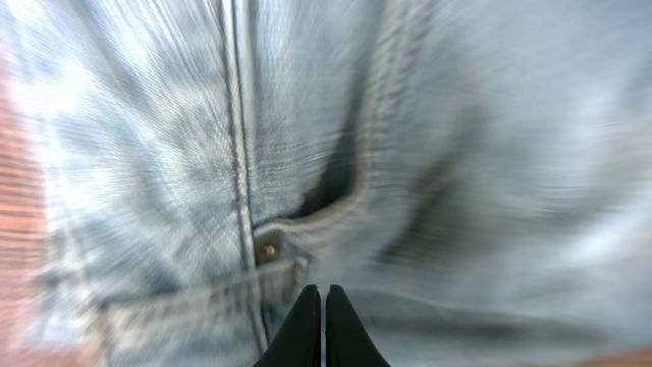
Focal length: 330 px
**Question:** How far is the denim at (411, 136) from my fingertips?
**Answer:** around 78 mm

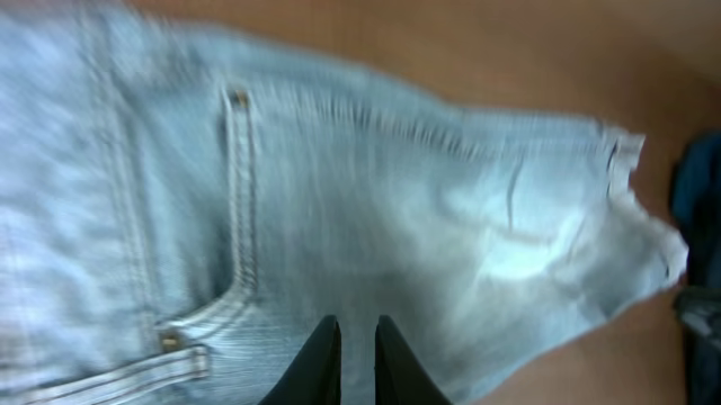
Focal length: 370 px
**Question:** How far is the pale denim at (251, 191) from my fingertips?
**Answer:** around 137 mm

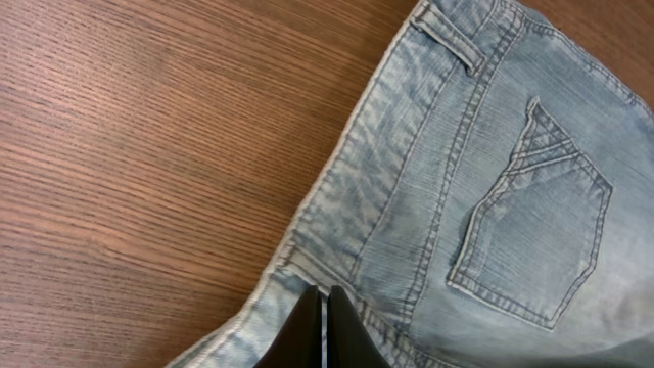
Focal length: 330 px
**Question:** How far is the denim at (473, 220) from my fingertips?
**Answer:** around 151 mm

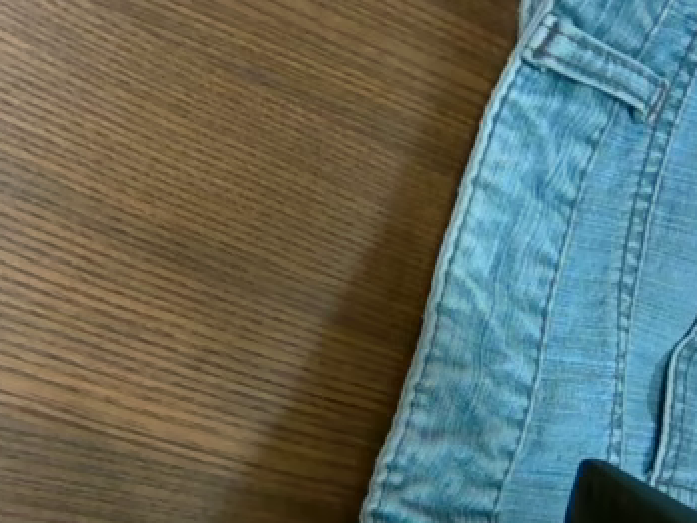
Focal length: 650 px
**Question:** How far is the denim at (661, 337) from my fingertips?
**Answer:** around 180 mm

